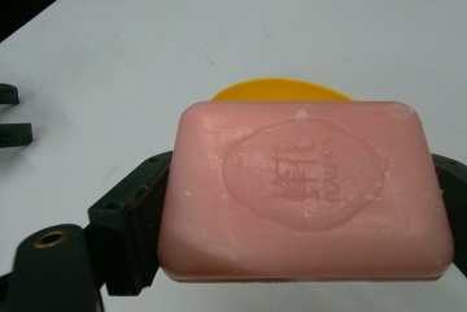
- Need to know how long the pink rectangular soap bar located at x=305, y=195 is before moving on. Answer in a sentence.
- The actual length of the pink rectangular soap bar located at x=305, y=195 is close to 7.5 centimeters.
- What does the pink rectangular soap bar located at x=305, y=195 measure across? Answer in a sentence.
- To fit around the pink rectangular soap bar located at x=305, y=195, the fingers should spread 5.1 centimeters.
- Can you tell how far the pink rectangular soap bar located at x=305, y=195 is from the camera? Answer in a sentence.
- As far as I can tell, the pink rectangular soap bar located at x=305, y=195 is 7.4 centimeters from the camera.
